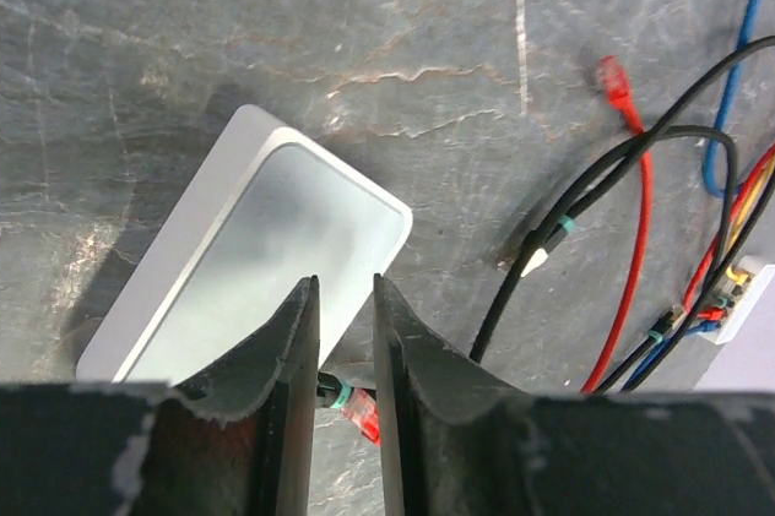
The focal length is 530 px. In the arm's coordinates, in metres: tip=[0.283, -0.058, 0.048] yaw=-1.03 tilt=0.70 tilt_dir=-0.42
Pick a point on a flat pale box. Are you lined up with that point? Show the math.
Flat pale box: pixel (278, 234)
Where the gripper would land if lowered vertically: (303, 253)
Error right in the image: about -0.009 m
Error up in the image: about 0.009 m
Image right, in the arm's axes = (cos(yaw), sin(yaw)) = (cos(-1.03), sin(-1.03)) = (0.515, -0.857)
Image up, in the arm's axes = (-sin(yaw), cos(yaw)) = (0.857, 0.515)
Move = error right * image right + error up * image up = -0.009 * (0.515, -0.857) + 0.009 * (0.857, 0.515) = (0.003, 0.012) m
Goal = tip + move = (0.283, -0.058) + (0.003, 0.012) = (0.286, -0.046) m
Distance to move = sqrt(0.003^2 + 0.012^2) = 0.012 m
Lined up (within 0.02 m)? 0.012 < 0.02, so yes
